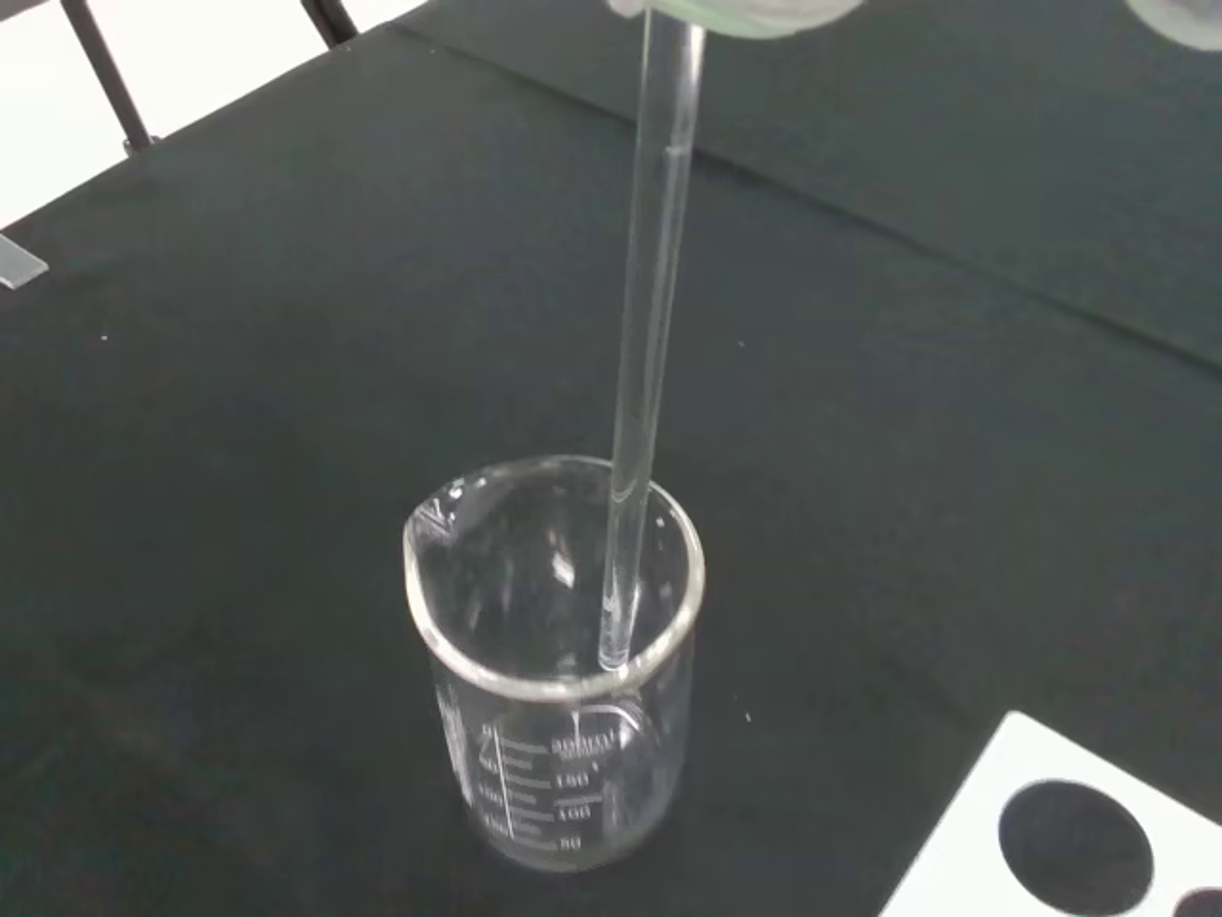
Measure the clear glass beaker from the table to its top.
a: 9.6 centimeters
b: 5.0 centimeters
a
